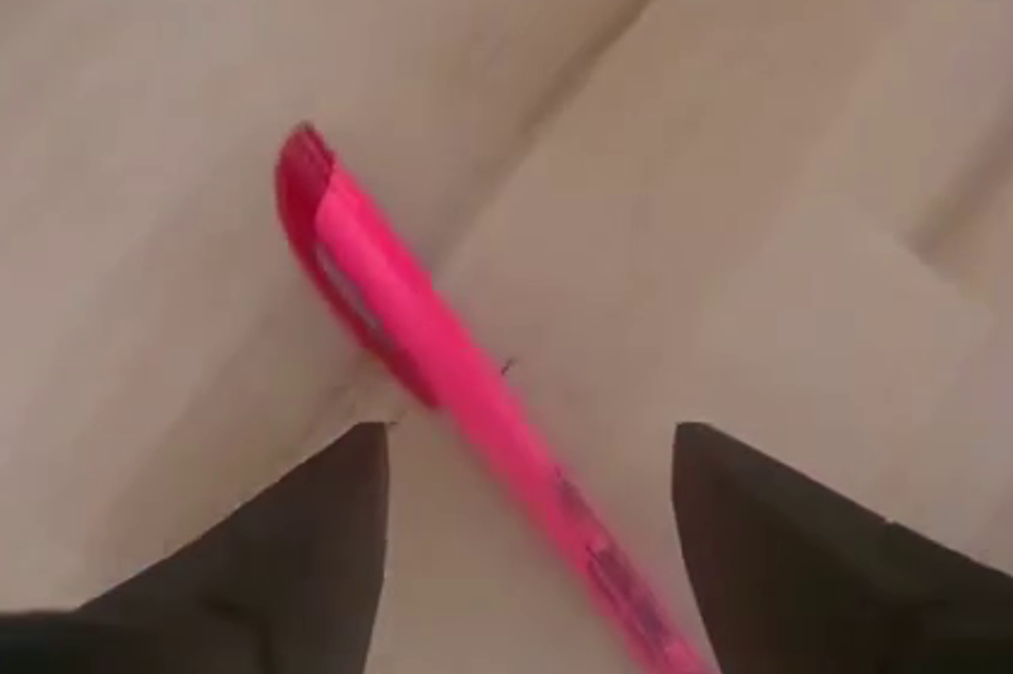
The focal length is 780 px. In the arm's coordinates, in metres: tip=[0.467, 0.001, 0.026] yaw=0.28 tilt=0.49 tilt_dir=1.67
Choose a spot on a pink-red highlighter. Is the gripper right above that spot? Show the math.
Pink-red highlighter: at (421, 344)
Spot straight below the gripper: (511, 449)
Error right in the picture ≈ -0.016 m
Error up in the picture ≈ 0.017 m
Picture right, in the arm's axes = (cos(yaw), sin(yaw)) = (cos(0.28), sin(0.28)) = (0.961, 0.276)
Picture up, in the arm's axes = (-sin(yaw), cos(yaw)) = (-0.276, 0.961)
Move = error right × picture right + error up × picture up = -0.016 × (0.961, 0.276) + 0.017 × (-0.276, 0.961) = (-0.020, 0.012) m
Goal = tip + move = (0.467, 0.001) + (-0.020, 0.012) = (0.447, 0.013) m
Distance to move = √((-0.020)² + 0.012²) = 0.023 m
Lined up (within 0.02 m)? 0.023 ≥ 0.02, so no
